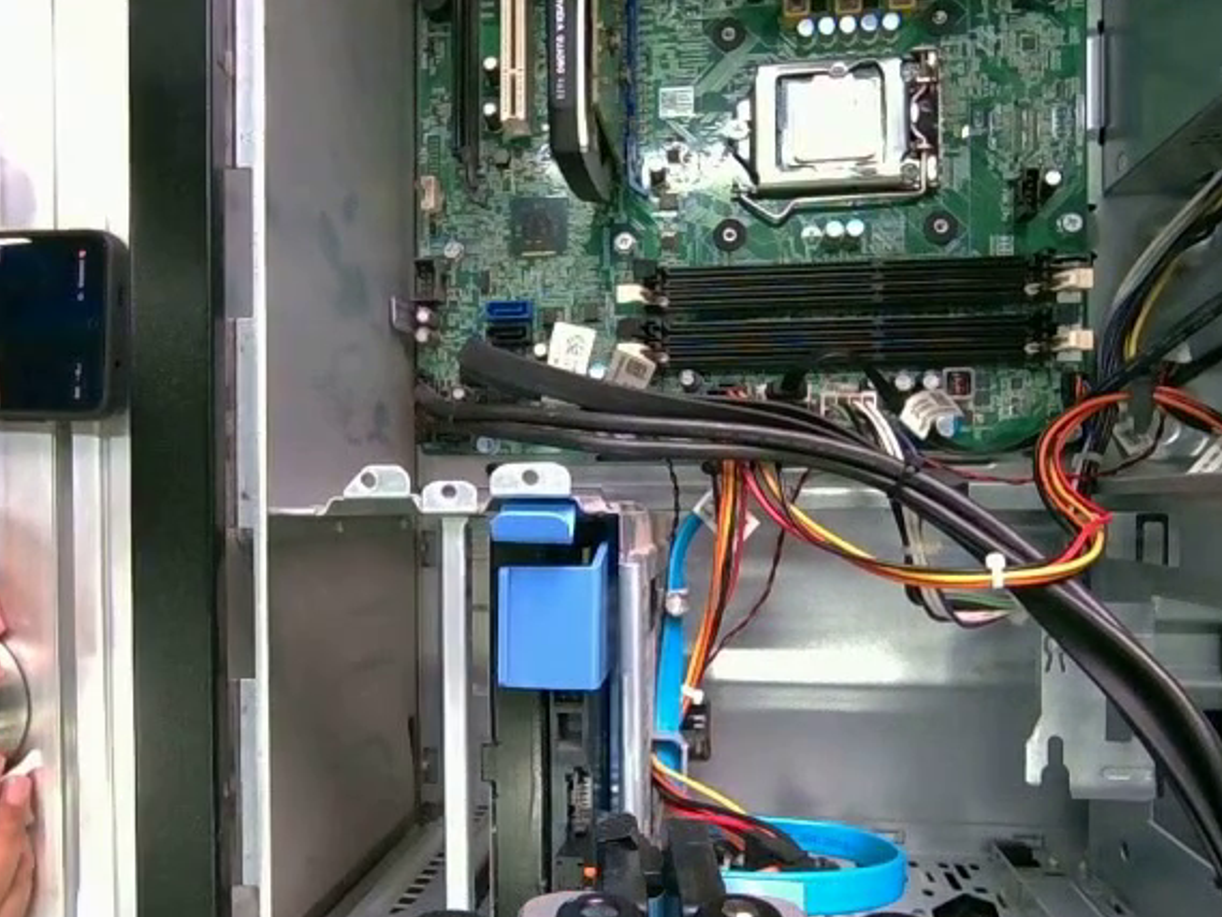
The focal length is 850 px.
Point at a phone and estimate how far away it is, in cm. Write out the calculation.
Pixel: (22, 312)
Opposite edges: (20, 233), (20, 417)
Size in pixels = 417 - 233 = 184 px
Physical size ~ 8.0 cm
Distance from the camera = focal length * physical size / size in pixels = 850 * 8.0 / 184 = 37.0 cm
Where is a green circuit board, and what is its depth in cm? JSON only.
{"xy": [507, 237], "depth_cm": 32.6}
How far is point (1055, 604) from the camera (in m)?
0.22
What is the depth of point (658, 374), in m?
0.31
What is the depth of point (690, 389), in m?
0.32
